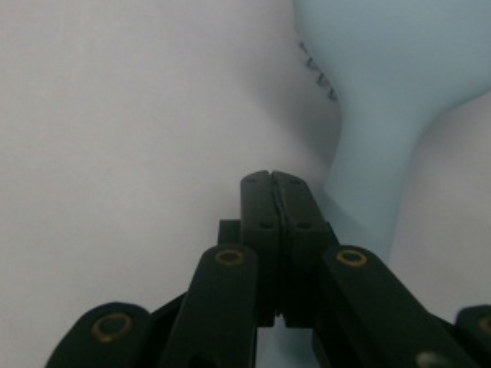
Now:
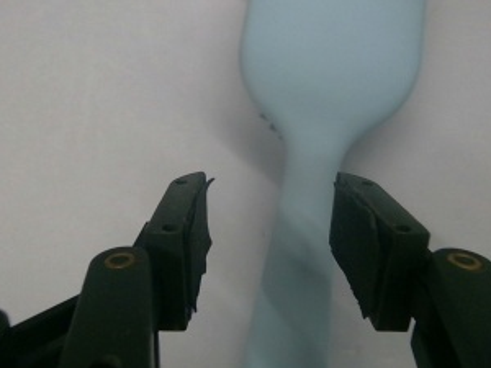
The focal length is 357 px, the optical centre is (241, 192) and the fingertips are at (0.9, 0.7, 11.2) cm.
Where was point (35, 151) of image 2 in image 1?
[17, 100]
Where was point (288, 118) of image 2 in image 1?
[354, 90]
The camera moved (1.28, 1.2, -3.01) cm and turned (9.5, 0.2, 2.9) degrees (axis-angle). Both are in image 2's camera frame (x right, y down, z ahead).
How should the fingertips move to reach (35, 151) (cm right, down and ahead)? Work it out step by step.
In image 1: (17, 100)
Lens distortion: small
With the camera's turn undone = (17, 100) rotated by (-9.5, -0.2, -2.9) degrees = (18, 172)
Disparity in y = 172 - 151 = 21 px
Pixels from centre = 172 - 192 = -20 px
Depth = (focal length · move down - pixels from centre · move ahead) / disparity = (357 · 1.2 - (-20) · (-3.01)) / 21 = (428.4 - 60.2) / 21 = 368.2 / 21 = 17.5 cm
Right of the camera = (x - centre x) · depth / focal length = (35 - 241) · 17.5 / 357 = -10.1 cm
Down from the camera = (y - centre y) · depth / focal length = (151 - 192) · 17.5 / 357 = -2.0 cm
From the fingertips = (right, down, depth) - fingertips = (-10.1, -2.0, 17.5) - (0.9, 0.7, 11.2) = (-11.0, -2.7, 6.3) cm
Is that point where the fingertips would close? no
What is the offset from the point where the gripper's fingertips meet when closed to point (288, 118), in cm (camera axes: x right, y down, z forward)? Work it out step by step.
In image 1: (354, 90)
Lens distortion: small
With the camera's turn undone = (354, 90) rotated by (-9.5, -0.2, -2.9) degrees = (345, 146)
Disparity in x = 345 - 288 = 57 px
Pixels from centre = 345 - 241 = 104 px
Depth = (focal length · move right - pixels from centre · move ahead) / disparity = (357 · 1.28 - 104 · (-3.01)) / 57 = (456.96 - (-313.04)) / 57 = 770 / 57 = 13.5 cm
Right of the camera = (x - centre x) · depth / focal length = (288 - 241) · 13.5 / 357 = 1.8 cm
Down from the camera = (y - centre y) · depth / focal length = (118 - 192) · 13.5 / 357 = -2.8 cm
From the fingertips = (right, down, depth) - fingertips = (1.8, -2.8, 13.5) - (0.9, 0.7, 11.2) = (0.9, -3.5, 2.3) cm
Is that point where the fingertips would close? no
